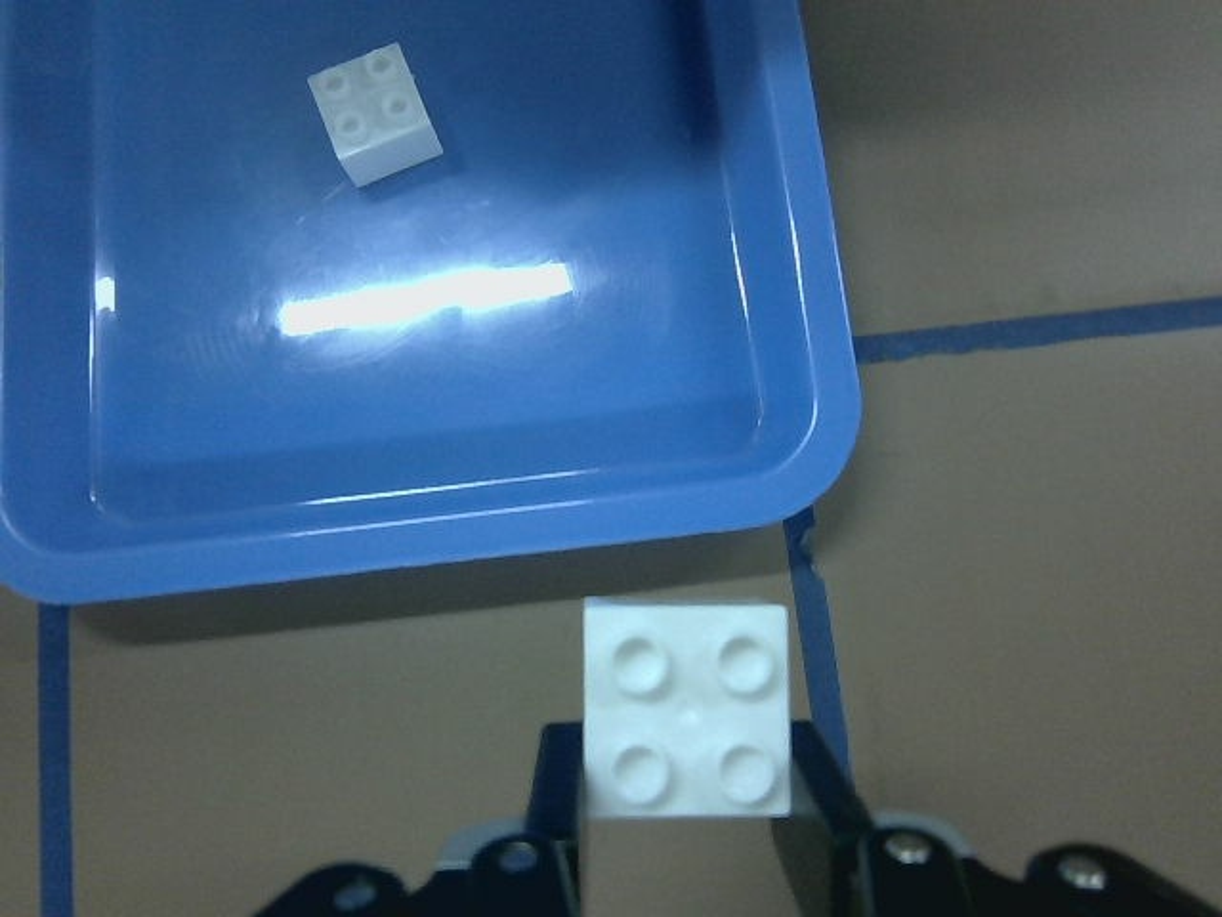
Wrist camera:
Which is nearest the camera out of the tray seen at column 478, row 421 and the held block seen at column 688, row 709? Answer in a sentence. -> For the tray seen at column 478, row 421 versus the held block seen at column 688, row 709, closer to the camera is the held block.
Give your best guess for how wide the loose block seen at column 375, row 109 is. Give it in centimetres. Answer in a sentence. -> From the image, the width of the loose block seen at column 375, row 109 is estimated at 3.1cm.
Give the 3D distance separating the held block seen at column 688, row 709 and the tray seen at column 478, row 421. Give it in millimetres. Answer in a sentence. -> The actual distance between the held block seen at column 688, row 709 and the tray seen at column 478, row 421 is close to 166mm.
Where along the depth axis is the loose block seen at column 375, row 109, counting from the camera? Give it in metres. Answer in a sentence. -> The loose block seen at column 375, row 109 sits 0.282m from the camera.
